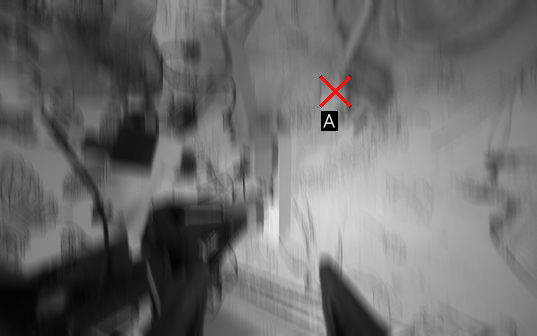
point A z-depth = 8in
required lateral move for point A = right
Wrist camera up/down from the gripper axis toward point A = up
